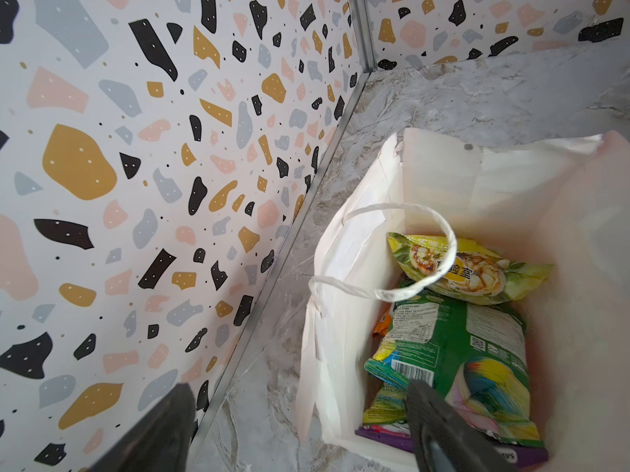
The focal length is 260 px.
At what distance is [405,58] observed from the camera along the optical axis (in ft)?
2.27

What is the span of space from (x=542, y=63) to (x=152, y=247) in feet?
2.35

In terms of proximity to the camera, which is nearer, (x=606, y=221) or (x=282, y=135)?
(x=606, y=221)

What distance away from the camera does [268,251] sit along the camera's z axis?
532 mm

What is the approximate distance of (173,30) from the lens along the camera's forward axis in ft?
1.01

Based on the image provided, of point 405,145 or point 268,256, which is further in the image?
point 268,256

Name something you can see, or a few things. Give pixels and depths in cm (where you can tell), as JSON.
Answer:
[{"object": "purple packet", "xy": [386, 437], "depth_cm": 8.0}, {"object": "yellow packet", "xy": [471, 270], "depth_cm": 25.4}, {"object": "white cord handle", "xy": [393, 293]}, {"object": "green packet", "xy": [459, 347], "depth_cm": 24.4}]

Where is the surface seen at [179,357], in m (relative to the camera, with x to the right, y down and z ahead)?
(-0.212, 0.177, 0.394)

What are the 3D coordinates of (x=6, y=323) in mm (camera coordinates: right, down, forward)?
(-286, 75, 225)

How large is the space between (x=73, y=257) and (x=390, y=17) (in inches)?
29.31

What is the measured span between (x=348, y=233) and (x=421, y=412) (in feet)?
0.46

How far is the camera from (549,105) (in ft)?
1.55

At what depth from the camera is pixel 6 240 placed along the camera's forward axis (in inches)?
8.57

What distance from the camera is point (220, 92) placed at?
377 millimetres

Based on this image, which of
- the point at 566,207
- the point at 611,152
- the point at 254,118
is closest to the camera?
the point at 611,152

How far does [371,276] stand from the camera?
10.99 inches

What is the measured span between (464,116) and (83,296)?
0.65m

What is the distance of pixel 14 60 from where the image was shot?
0.677 feet
